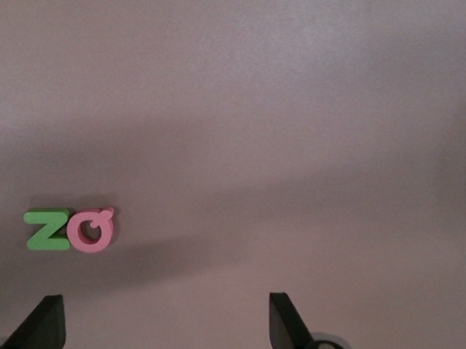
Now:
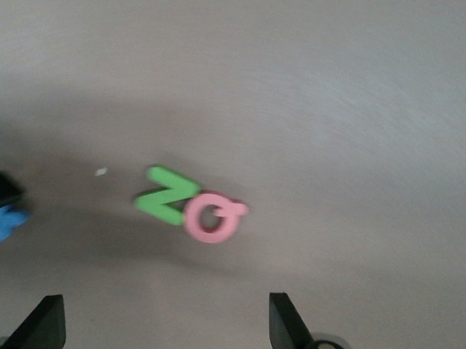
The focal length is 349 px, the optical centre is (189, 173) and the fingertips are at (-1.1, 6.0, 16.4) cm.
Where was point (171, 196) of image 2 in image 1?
[51, 228]
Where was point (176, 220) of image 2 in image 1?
[66, 245]
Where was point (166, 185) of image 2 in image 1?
[43, 222]
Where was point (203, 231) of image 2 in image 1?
[89, 244]
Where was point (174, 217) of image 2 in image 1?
[63, 243]
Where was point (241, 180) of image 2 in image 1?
[99, 191]
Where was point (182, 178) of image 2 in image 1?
[51, 211]
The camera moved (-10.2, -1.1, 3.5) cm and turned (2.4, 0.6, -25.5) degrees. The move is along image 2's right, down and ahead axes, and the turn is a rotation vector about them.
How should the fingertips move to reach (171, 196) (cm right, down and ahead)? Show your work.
In image 1: (51, 228)
Lens distortion: small
Corrected for the turn = (51, 228) rotated by (-2.4, -0.6, 25.5) degrees = (33, 177)
Disparity in x = 33 - 171 = -138 px
Pixels from centre = 33 - 189 = -156 px
Depth = (focal length * move right - pixels from centre * move ahead) / disparity = (349 * (-10.2) - (-156) * 3.5) / (-138) = (-3559.8 - (-546)) / (-138) = -3013.8 / (-138) = 21.8 cm
Right of the camera = (x - centre x) * depth / focal length = (171 - 189) * 21.8 / 349 = -1.1 cm
Down from the camera = (y - centre y) * depth / focal length = (196 - 173) * 21.8 / 349 = 1.4 cm
Offset = (right, down, depth) - fingertips = (-1.1, 1.4, 21.8) - (-1.1, 6.0, 16.4) = (0.0, -4.6, 5.4) cm
Is that point where the fingertips would close? no
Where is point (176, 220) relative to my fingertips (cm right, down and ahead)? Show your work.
In image 1: (66, 245)
Lens distortion: small
Corrected for the turn = (66, 245) rotated by (-2.4, -0.6, 25.5) degrees = (39, 199)
Disparity in x = 39 - 176 = -137 px
Pixels from centre = 39 - 189 = -150 px
Depth = (focal length * move right - pixels from centre * move ahead) / disparity = (349 * (-10.2) - (-150) * 3.5) / (-137) = (-3559.8 - (-525)) / (-137) = -3034.8 / (-137) = 22.2 cm
Right of the camera = (x - centre x) * depth / focal length = (176 - 189) * 22.2 / 349 = -0.8 cm
Down from the camera = (y - centre y) * depth / focal length = (220 - 173) * 22.2 / 349 = 3.0 cm
Offset = (right, down, depth) - fingertips = (-0.8, 3.0, 22.2) - (-1.1, 6.0, 16.4) = (0.3, -3.0, 5.8) cm
Is that point where the fingertips would close? no
